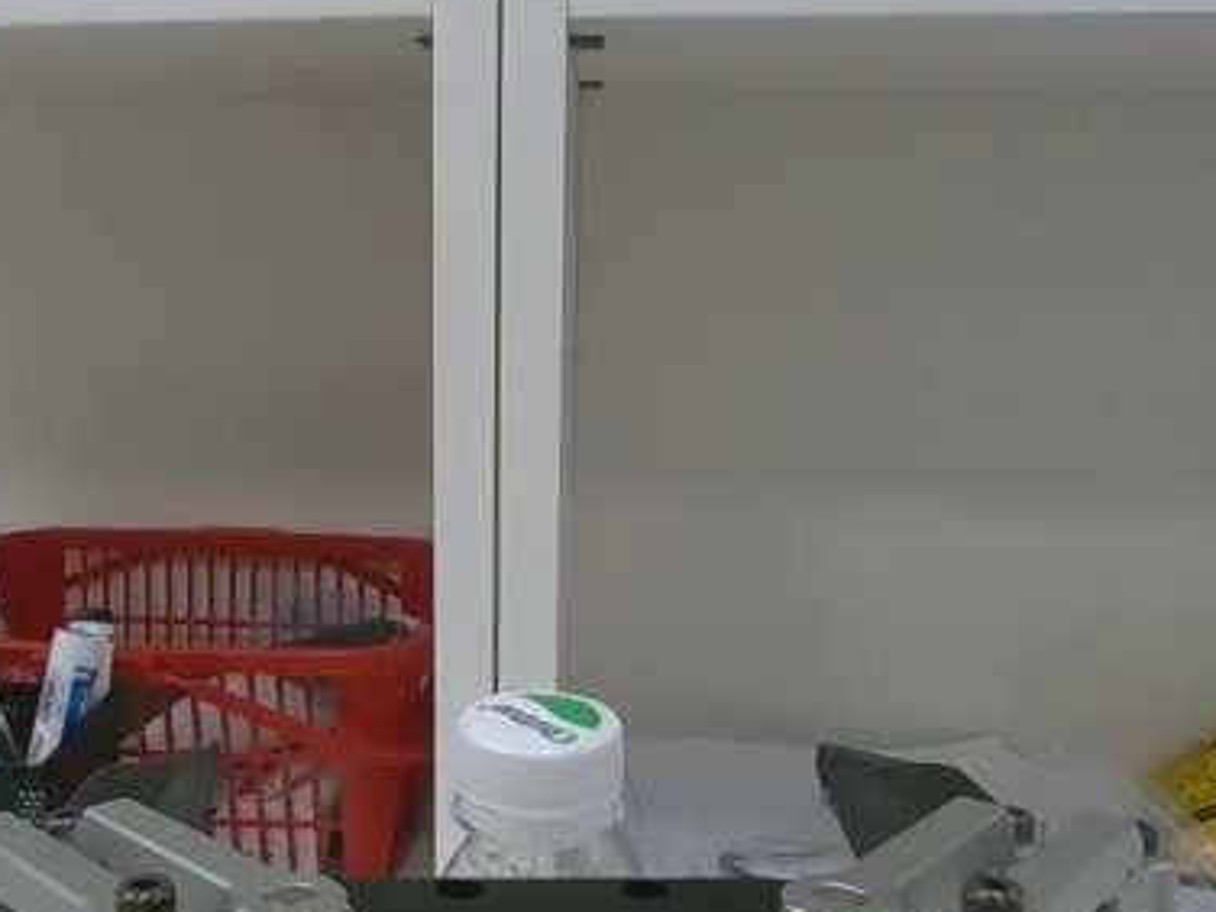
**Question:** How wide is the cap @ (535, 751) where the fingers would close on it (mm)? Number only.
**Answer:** 30

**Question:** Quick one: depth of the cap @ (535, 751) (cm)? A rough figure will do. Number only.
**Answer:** 23

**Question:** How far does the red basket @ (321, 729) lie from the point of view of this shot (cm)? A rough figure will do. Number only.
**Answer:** 46

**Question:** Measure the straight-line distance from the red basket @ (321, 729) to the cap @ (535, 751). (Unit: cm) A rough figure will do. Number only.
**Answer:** 24

